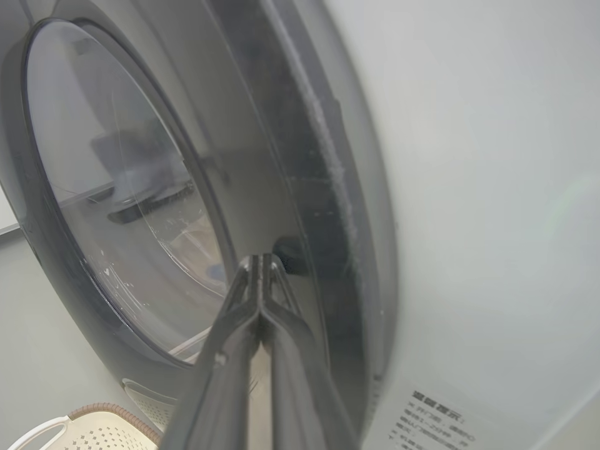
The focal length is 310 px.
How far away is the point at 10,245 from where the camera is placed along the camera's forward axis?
88.6cm

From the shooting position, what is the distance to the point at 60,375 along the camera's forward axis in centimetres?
58.1

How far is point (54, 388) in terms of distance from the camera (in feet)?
1.828

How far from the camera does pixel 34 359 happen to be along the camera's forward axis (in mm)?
600

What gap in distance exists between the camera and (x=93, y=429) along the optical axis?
403 millimetres

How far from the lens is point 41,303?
2.379ft

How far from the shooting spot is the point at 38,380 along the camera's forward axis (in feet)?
1.849

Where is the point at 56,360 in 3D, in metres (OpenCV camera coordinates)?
(-0.528, 0.298, 0.607)

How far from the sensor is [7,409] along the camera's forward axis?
0.505 meters

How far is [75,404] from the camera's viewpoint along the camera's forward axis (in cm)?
54.0

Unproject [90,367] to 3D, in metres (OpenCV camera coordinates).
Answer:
(-0.439, 0.302, 0.599)
